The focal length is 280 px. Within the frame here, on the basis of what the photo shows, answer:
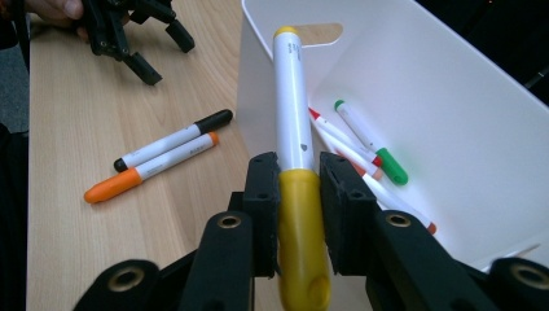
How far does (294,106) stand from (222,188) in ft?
0.580

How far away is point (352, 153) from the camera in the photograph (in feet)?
1.029

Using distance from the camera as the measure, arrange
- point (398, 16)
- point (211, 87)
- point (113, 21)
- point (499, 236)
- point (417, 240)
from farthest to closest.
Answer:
point (211, 87), point (113, 21), point (398, 16), point (499, 236), point (417, 240)

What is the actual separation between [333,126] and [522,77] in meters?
2.153

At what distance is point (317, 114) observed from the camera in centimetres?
33.7

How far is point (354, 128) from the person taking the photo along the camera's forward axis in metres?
0.350

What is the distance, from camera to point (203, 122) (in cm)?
30.7

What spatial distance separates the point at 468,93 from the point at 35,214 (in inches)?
15.34

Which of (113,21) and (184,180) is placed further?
(113,21)

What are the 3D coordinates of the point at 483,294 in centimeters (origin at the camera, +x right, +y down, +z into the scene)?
(3.6, 2.4, 4.8)

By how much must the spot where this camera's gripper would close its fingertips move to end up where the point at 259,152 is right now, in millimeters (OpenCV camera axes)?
(-23, -10, 164)

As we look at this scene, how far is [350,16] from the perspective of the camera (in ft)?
0.952

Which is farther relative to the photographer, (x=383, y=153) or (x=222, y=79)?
(x=222, y=79)

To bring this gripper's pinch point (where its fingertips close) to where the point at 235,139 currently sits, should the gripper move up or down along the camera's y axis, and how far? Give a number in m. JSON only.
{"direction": "up", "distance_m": 0.025}

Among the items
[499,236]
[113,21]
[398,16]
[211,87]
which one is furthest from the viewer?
[211,87]

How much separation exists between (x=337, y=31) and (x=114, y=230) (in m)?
0.460

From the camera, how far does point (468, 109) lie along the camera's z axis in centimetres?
25.2

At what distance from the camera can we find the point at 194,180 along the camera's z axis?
284 millimetres

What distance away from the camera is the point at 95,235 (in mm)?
237

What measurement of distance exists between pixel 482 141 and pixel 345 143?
128 millimetres

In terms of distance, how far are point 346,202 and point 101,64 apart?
38.9 cm

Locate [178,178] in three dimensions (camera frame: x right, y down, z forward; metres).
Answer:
(-0.096, 0.023, 0.282)

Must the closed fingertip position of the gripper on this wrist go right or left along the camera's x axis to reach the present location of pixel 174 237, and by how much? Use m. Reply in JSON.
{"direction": "left", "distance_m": 0.097}

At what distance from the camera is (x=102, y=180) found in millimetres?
266

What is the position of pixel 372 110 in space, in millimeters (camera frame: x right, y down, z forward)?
(122, -55, 348)

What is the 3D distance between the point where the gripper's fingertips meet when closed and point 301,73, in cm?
6.3

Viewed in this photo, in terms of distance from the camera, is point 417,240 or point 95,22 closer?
point 417,240
